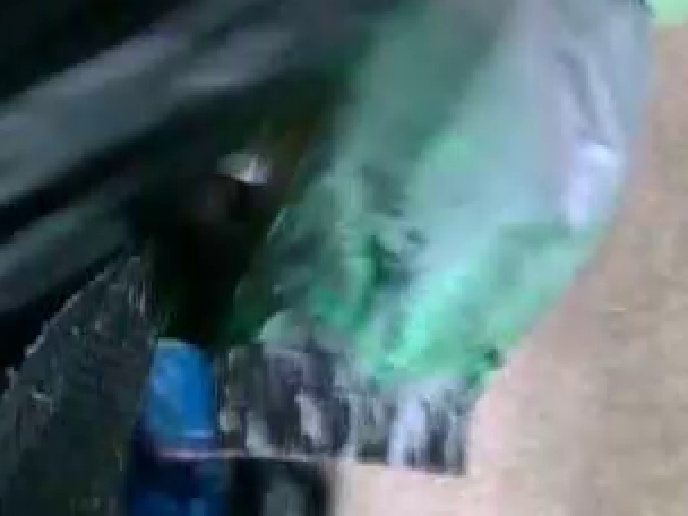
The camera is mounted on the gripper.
Operator: Compute the depth of the spot at 634,211 in camera coordinates. Answer in metres. Digits only.
Robot: 0.432
Operator: Give me the depth of the spot at 639,499. Answer in metres. Digits only.
Robot: 0.372
Operator: What's the camera depth reading for the spot at 682,293, in metres? Digits only.
Robot: 0.386
Operator: Along the viewing direction, how far away is the spot at 659,315, in metres? Digits only.
Robot: 0.395
Operator: how far away is the spot at 639,499 from the spot at 634,211
Answer in metres. Digits only.
Robot: 0.131
